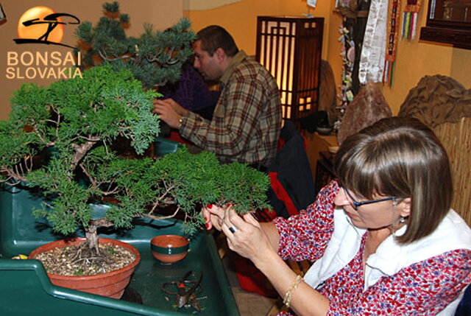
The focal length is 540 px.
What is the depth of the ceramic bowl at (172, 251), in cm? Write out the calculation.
Endpoints: (150, 248), (189, 248)
Physical size ≈ 12.3 cm
Size in pixels = 189 - 150 = 39 px
Depth = focal length * physical size / size in pixels = 540 * 12.3 / 39 = 170.3 cm
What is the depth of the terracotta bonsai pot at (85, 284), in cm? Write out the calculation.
Endpoints: (31, 251), (132, 274)
Physical size ≈ 26.5 cm
Size in pixels = sqrt((132 - 31)^2 + (274 - 251)^2) = 104 px
Depth = focal length * physical size / size in pixels = 540 * 26.5 / 104 = 137.6 cm
